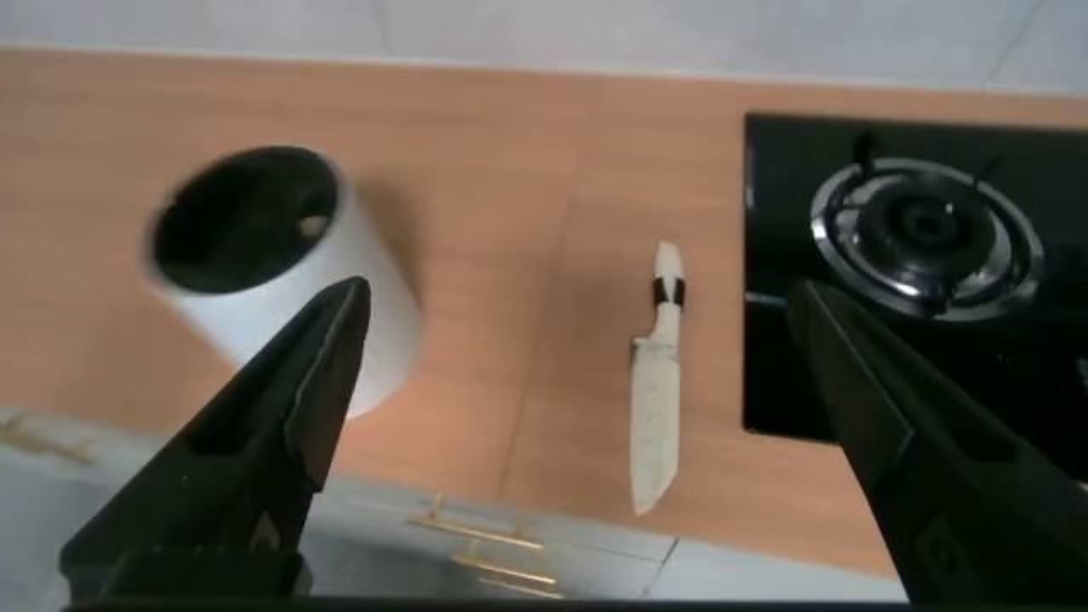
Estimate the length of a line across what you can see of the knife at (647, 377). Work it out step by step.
Physical span ≈ 4.4 cm
Edge pixels: (630, 377), (680, 379)
Apparent span = √((680 − 630)² + (379 − 377)²) = 50 px
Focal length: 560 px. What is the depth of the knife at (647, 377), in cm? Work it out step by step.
Distance from the camera = focal length × physical span ÷ apparent span = 560 × 4.4 ÷ 50 = 49.3 cm
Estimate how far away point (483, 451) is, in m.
0.484
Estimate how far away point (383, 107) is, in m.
0.790
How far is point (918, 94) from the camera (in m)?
0.697
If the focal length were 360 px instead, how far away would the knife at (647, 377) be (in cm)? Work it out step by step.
Distance from the camera = focal length × physical span ÷ apparent span = 360 × 4.4 ÷ 50 = 31.7 cm
